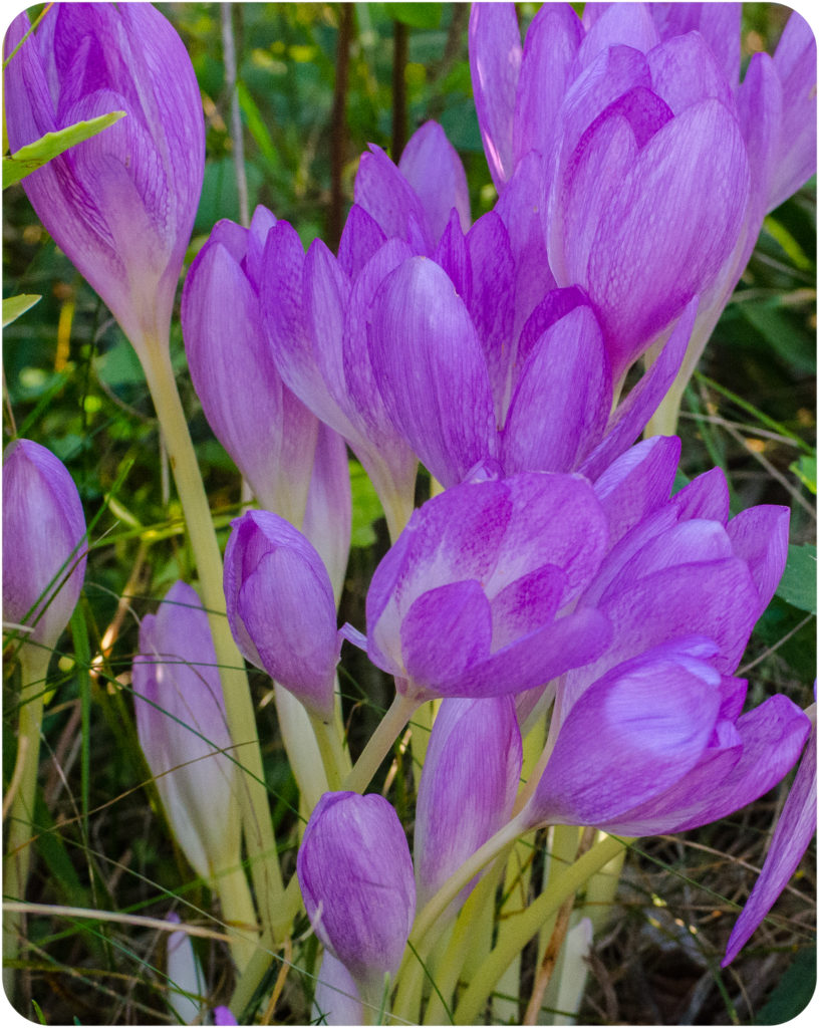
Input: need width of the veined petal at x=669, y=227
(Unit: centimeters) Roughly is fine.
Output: It's about 2 centimeters across.
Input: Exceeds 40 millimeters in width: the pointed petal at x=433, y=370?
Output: No.
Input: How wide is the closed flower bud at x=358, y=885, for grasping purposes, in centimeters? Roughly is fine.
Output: 2 centimeters wide.
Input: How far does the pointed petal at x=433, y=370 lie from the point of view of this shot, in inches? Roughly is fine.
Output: It's roughly 11 inches from the lens.
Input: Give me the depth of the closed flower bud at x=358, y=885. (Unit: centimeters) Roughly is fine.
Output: About 27 centimeters from the camera.
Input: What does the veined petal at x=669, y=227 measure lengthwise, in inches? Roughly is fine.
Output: About 2 inches, I think.
